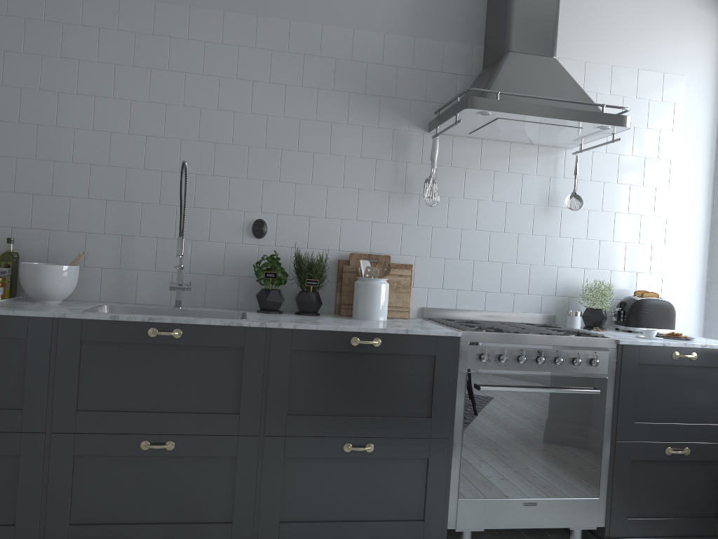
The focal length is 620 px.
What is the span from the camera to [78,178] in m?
3.03

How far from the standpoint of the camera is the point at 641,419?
2.95 meters

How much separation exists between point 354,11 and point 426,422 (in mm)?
2121

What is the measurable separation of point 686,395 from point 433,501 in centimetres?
133

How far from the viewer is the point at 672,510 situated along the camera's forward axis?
299 centimetres

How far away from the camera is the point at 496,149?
3.43 m

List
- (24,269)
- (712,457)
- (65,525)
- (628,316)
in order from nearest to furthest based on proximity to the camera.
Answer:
(65,525) → (24,269) → (712,457) → (628,316)

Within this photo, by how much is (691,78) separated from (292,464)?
3.13 m

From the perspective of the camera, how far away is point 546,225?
3492 millimetres

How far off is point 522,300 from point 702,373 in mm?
939

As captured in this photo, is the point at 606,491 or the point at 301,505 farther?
the point at 606,491

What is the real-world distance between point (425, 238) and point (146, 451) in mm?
1733

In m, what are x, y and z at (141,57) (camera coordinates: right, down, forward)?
(-1.08, -1.05, 3.07)

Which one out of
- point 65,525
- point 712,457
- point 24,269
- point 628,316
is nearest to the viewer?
point 65,525

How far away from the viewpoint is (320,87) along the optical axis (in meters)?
3.24

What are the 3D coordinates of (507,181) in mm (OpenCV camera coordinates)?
(825, -487, 3443)

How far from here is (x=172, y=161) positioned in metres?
3.11

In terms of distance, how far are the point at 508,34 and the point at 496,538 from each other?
8.20 ft

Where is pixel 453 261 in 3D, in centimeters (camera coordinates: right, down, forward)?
(51, -4, 339)

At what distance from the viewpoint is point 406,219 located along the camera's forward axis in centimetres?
334

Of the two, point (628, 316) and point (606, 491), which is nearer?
point (606, 491)

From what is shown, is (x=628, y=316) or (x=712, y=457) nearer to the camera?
(x=712, y=457)

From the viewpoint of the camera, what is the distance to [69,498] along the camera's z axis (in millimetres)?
2464
